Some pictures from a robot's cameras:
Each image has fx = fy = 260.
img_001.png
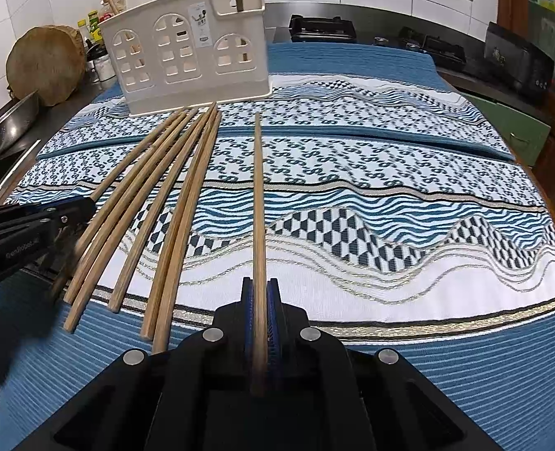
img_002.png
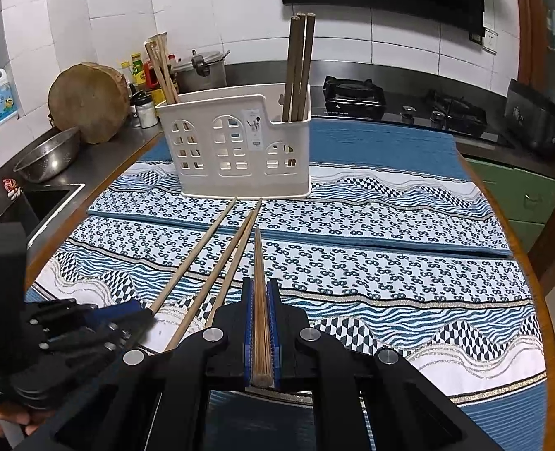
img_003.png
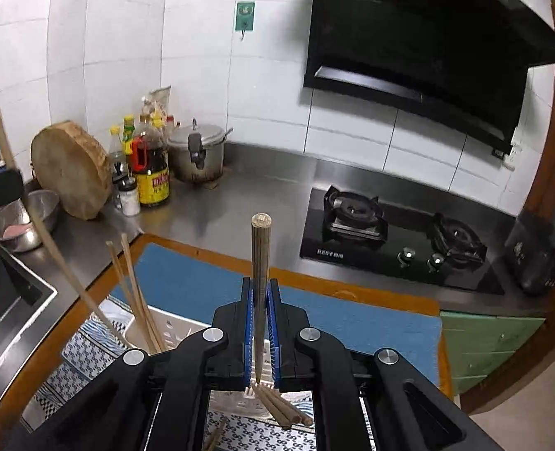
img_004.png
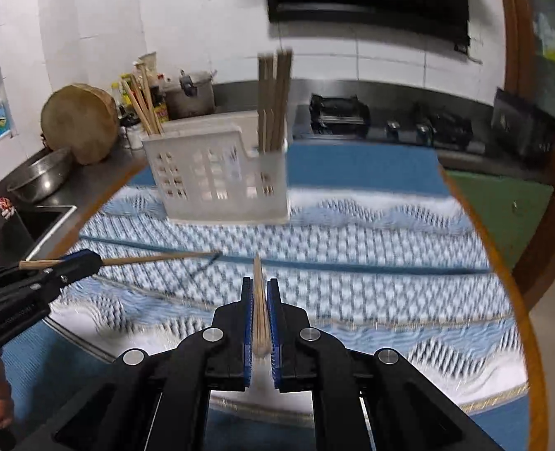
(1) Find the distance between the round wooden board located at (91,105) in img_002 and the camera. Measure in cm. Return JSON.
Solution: {"answer_cm": 59.0}
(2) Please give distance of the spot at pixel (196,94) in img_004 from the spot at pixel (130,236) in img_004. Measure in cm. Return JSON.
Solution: {"answer_cm": 64.4}
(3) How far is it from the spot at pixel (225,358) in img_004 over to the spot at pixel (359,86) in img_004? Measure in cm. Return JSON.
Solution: {"answer_cm": 114.5}
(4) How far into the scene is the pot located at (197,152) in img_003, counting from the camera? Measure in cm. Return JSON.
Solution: {"answer_cm": 71.1}
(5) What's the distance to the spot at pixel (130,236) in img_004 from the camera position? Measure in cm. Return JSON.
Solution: {"answer_cm": 34.9}
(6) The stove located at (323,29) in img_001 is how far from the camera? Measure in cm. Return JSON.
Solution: {"answer_cm": 61.9}
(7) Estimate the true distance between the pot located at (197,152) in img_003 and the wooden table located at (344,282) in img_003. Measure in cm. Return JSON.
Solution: {"answer_cm": 54.7}
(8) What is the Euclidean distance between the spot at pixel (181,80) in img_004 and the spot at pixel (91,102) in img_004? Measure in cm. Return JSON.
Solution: {"answer_cm": 35.3}
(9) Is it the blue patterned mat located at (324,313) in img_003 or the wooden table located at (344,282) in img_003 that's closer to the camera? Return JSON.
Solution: {"answer": "blue patterned mat"}
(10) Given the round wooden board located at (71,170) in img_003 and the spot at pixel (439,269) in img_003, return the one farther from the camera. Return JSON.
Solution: {"answer": "spot at pixel (439,269) in img_003"}
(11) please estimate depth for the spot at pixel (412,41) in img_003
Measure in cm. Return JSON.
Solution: {"answer_cm": 59.3}
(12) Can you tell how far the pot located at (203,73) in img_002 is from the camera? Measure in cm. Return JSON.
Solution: {"answer_cm": 73.0}
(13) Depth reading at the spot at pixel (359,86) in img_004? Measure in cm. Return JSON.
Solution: {"answer_cm": 94.5}
